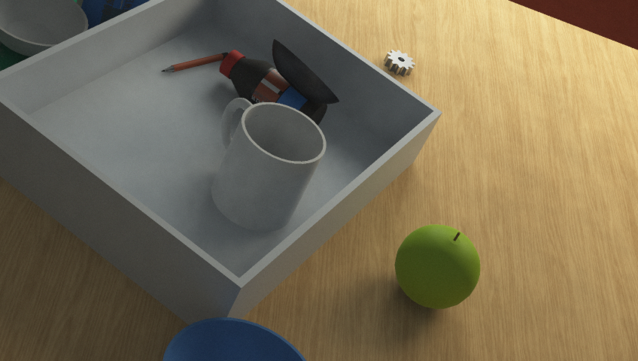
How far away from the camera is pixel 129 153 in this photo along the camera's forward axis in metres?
1.13

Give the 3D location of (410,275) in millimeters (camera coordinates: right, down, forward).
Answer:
(87, 90, 1095)

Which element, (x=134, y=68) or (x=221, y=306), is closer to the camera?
(x=221, y=306)

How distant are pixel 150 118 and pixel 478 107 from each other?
1.486 ft

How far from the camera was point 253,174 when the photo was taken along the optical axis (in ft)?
3.53

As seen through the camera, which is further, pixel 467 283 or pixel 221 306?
pixel 467 283

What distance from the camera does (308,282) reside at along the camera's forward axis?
1097mm

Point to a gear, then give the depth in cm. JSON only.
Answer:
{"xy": [399, 63], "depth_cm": 142.1}

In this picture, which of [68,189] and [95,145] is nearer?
[68,189]

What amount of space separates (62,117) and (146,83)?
119 millimetres

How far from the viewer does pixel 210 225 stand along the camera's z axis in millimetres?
1099

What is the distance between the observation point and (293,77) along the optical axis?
1.17 meters

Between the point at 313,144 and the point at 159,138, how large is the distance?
160mm

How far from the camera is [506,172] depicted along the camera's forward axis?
1.36 metres

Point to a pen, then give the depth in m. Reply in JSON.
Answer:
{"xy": [196, 62], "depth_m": 1.269}

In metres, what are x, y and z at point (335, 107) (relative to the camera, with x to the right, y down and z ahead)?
(0.019, -0.083, 1.317)

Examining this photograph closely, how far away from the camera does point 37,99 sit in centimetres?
111.1

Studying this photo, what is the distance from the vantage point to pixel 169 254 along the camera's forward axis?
978 millimetres

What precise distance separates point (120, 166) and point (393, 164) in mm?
283
